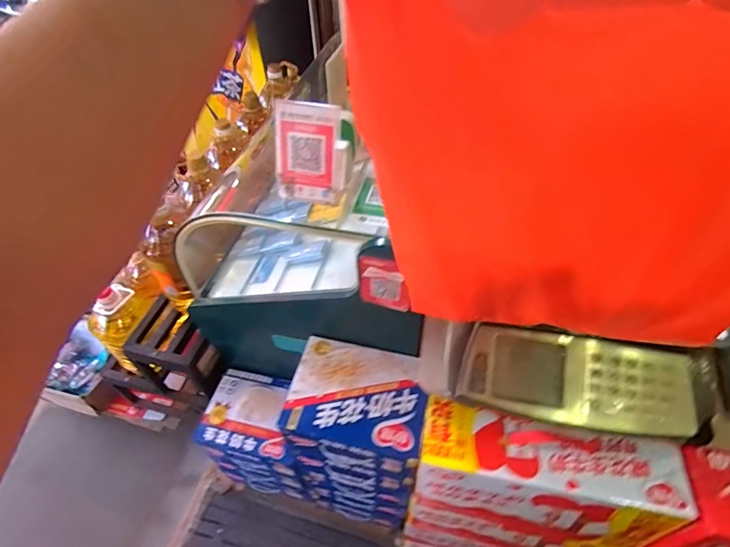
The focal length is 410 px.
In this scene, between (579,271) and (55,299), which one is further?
(579,271)

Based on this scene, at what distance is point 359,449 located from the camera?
2.504 ft

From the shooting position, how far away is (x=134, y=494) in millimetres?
1437

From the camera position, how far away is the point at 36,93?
170 mm

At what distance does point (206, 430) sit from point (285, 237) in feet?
1.71

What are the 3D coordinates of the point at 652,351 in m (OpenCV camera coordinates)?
(0.373, 0.101, 0.530)

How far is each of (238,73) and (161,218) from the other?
100.3cm

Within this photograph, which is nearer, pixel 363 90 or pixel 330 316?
pixel 363 90

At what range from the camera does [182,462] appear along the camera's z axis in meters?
1.44

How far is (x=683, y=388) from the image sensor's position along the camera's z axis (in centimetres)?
51.8

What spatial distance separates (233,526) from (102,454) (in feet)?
2.01

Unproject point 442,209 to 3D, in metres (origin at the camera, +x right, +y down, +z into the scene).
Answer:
(0.060, -0.049, 0.314)

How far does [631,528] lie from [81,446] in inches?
66.24

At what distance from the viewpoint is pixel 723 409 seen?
1.832 ft

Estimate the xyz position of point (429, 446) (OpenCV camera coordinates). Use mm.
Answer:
(92, 248, 584)

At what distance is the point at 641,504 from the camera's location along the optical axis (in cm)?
52.4

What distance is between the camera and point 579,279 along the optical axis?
35.7 cm

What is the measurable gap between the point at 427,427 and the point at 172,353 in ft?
2.39

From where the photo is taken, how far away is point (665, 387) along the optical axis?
52.2 cm

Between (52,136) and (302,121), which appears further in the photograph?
(302,121)

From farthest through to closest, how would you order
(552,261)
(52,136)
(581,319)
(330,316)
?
(330,316), (581,319), (552,261), (52,136)

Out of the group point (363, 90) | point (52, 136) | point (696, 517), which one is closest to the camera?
point (52, 136)
